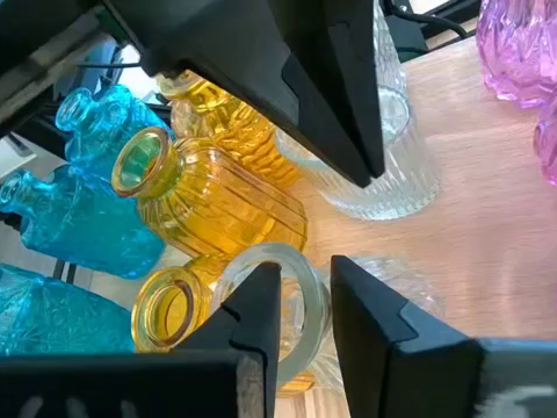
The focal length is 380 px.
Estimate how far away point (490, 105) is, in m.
0.211
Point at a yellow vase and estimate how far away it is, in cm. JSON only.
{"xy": [210, 208], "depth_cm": 17.2}
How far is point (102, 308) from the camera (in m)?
0.246
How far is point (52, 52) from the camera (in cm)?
9.0
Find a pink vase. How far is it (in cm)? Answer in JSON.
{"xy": [537, 34], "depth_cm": 17.0}
